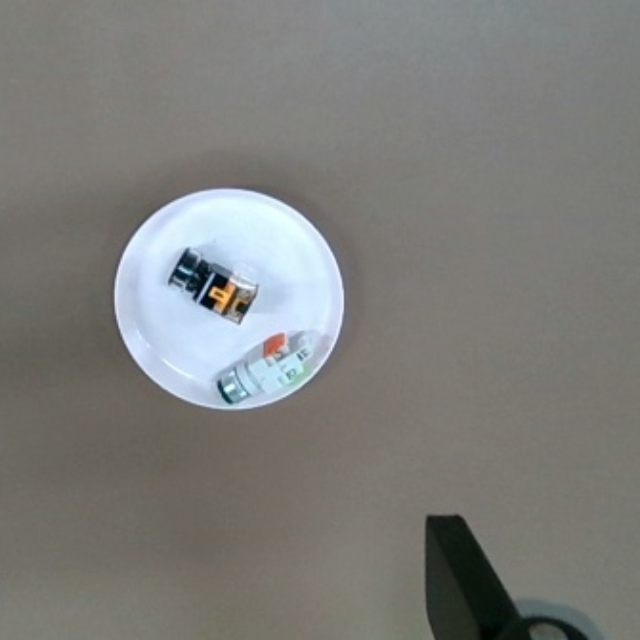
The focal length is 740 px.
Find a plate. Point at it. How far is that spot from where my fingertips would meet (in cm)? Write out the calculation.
Where the fingertips would meet: pixel (207, 532), depth ≈ 16.4 cm
Plate: pixel (245, 232), depth ≈ 59.6 cm
Ahead = object depth − fingertip depth = 59.6 − 16.4 = 43.2 cm
Right of the fingertips ≈ 0.2 cm
Down from the fingertips ≈ -8.4 cm
Straight-line distance = √(ahead² + right² + down²) = √(43.2² + 0.2² + (-8.4)²) = 44.0 cm
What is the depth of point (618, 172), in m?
0.574
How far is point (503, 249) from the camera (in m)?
0.592
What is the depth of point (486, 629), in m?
0.112
